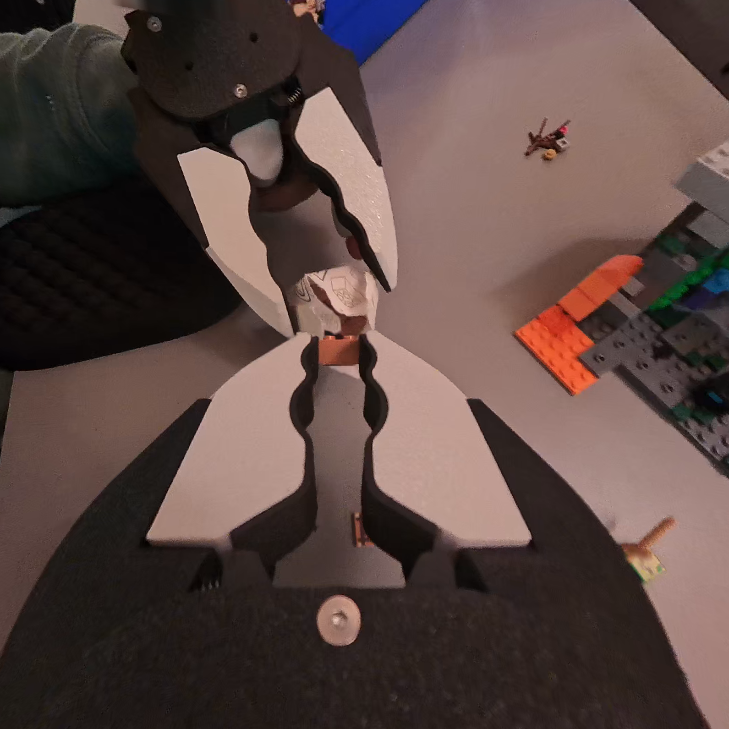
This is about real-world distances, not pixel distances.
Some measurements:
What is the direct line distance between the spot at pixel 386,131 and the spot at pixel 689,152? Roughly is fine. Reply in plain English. About 23 cm apart.
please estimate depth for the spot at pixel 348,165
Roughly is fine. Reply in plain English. 17 cm or so.
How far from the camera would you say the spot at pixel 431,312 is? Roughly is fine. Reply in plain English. It's 24 cm away.
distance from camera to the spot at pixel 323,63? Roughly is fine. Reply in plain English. The camera is 16 cm from the spot at pixel 323,63.
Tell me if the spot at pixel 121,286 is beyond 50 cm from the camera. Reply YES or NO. NO
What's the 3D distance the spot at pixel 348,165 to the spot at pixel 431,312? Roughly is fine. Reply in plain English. ~11 cm
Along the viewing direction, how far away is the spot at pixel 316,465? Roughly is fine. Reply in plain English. Maybe 20 cm.
